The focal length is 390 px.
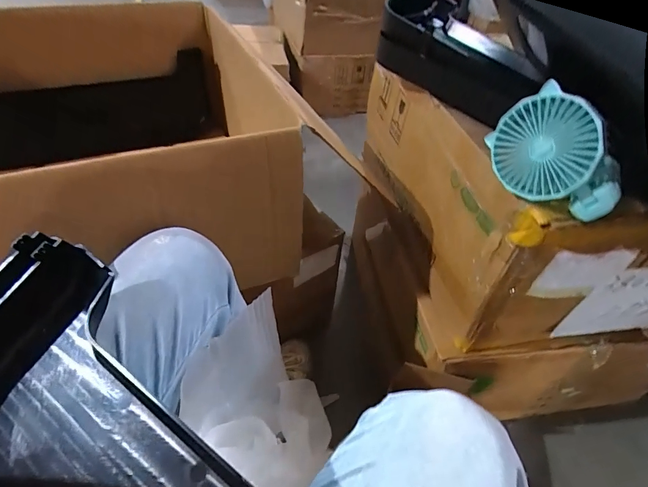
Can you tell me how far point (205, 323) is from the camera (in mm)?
418

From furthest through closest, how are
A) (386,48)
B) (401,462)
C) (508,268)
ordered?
(386,48)
(508,268)
(401,462)

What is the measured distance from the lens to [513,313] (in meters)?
0.527

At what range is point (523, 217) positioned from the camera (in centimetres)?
41.6

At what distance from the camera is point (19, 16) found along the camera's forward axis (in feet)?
2.399

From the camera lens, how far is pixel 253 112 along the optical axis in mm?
981

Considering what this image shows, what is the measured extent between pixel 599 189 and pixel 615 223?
69 millimetres

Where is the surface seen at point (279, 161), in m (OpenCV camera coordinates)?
(-0.048, -0.089, 0.428)

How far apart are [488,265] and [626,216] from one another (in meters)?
0.146

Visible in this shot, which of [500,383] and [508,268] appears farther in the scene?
[500,383]

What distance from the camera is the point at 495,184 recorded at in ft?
1.513

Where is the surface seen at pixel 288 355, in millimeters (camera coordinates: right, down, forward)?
(-71, 225, 788)

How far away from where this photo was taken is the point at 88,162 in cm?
38.9

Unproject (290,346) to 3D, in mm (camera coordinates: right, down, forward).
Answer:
(-70, 216, 822)

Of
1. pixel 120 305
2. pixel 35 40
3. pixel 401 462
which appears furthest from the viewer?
pixel 35 40

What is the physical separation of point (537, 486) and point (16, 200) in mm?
909

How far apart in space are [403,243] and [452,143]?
271mm

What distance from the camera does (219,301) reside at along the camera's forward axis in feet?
1.418

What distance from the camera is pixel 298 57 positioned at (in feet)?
4.728

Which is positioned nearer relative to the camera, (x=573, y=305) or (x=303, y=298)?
(x=573, y=305)

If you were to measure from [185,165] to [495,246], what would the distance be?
1.184ft

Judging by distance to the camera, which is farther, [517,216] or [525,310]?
[525,310]

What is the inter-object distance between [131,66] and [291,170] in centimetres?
61.9
